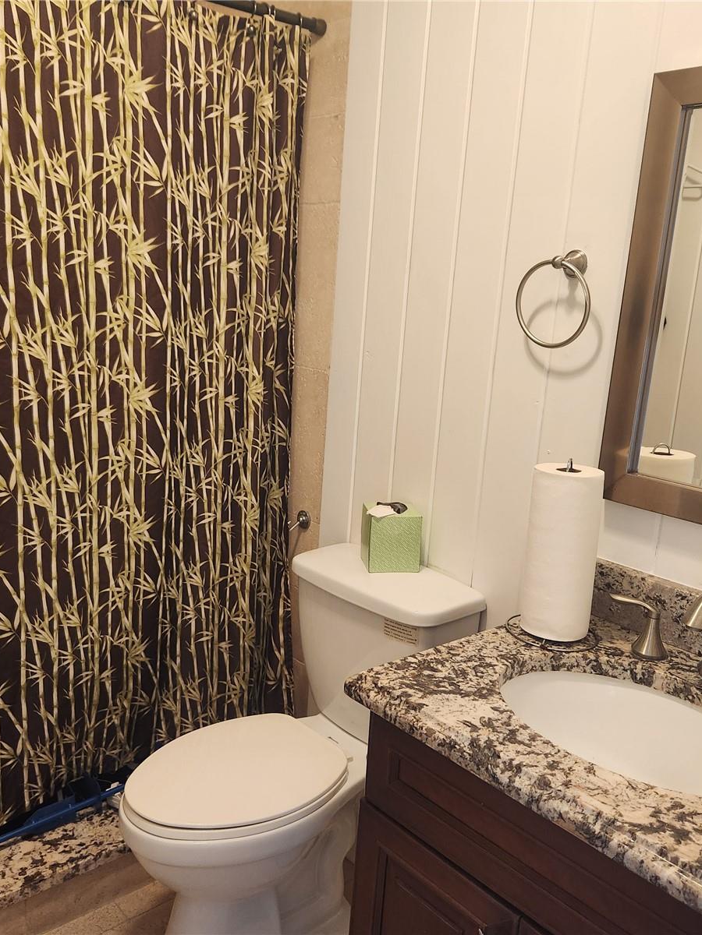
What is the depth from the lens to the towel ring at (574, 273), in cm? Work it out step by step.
Opposite edges: (553, 256), (553, 349)
Physical span parallel to the image plane ≈ 16.8 cm
Apparent span = 349 - 256 = 93 px
Focal length ≈ 830 px
Distance from the camera = focal length · physical span / apparent span = 830 · 16.8 / 93 = 149.9 cm
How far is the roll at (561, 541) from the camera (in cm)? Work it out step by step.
Opposite edges: (572, 460), (553, 642)
Physical span parallel to the image plane ≈ 30.8 cm
Apparent span = √((572 - 553)² + (642 - 460)²) = 183 px
Distance from the camera = focal length · physical span / apparent span = 830 · 30.8 / 183 = 139.7 cm
